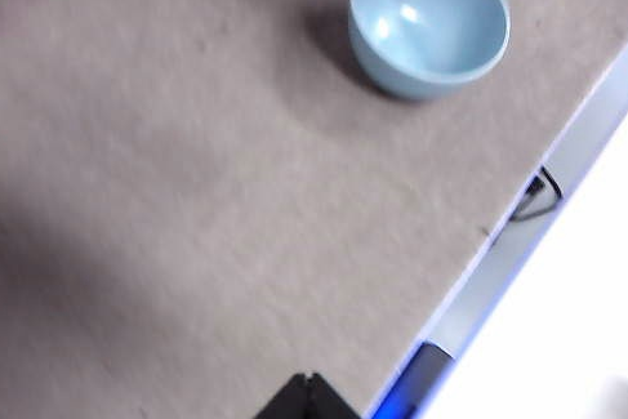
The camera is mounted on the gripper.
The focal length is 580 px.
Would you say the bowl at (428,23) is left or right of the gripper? right
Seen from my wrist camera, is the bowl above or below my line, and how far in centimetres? up: 9.5
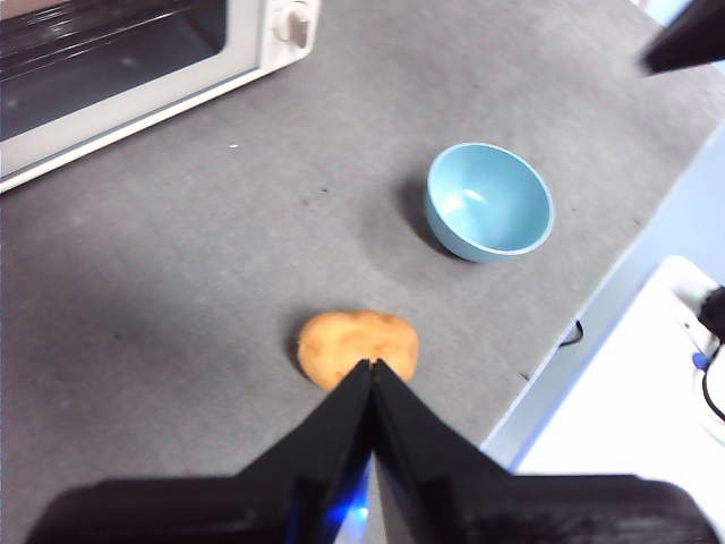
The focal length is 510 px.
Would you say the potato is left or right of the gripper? left
